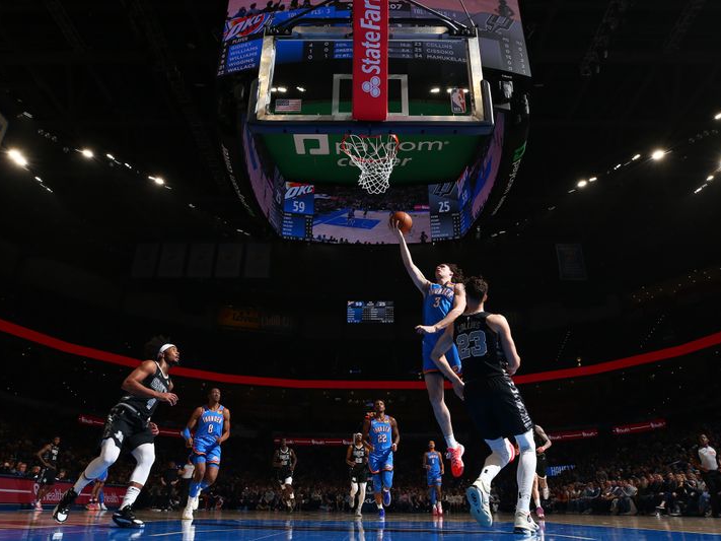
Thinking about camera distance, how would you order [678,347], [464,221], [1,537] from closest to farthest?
1. [1,537]
2. [464,221]
3. [678,347]

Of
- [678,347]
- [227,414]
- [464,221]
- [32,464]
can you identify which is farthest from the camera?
[678,347]

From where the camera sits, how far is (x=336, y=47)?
26.7ft

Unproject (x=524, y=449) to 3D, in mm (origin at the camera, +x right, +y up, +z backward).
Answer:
(1404, -1524, -4506)

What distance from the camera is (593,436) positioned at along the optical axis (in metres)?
27.9

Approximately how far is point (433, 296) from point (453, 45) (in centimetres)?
409

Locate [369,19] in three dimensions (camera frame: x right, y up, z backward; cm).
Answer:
(11, 309, -651)

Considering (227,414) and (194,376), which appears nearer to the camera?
(227,414)

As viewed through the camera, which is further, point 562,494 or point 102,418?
point 102,418

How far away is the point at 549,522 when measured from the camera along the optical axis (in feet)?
30.0

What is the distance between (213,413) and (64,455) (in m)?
17.8

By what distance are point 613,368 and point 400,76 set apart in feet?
77.4

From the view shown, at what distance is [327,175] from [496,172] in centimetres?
405

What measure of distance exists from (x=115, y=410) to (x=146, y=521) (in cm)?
256

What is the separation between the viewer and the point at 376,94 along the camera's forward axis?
631 centimetres

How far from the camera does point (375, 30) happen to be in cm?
651

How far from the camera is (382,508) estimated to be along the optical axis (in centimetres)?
1052

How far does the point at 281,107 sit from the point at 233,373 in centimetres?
2599

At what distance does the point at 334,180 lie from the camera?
13.0 meters

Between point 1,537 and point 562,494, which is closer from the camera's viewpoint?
point 1,537

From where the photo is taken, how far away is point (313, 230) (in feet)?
45.9

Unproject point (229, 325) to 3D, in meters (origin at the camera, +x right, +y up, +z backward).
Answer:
(-7.68, -3.21, -31.04)

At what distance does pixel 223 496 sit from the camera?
23768mm
